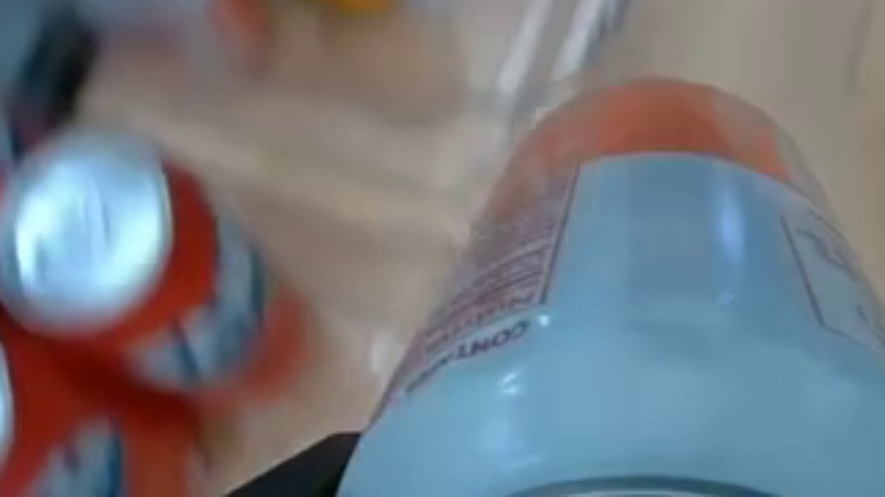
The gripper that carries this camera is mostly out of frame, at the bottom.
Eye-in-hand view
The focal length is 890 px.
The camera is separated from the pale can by 0.075 m.
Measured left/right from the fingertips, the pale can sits 0.002 m right.
